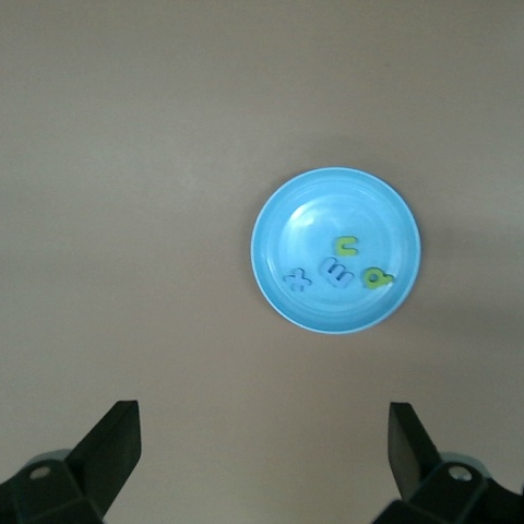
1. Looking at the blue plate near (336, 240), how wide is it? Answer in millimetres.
200
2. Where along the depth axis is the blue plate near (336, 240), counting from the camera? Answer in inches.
20.6
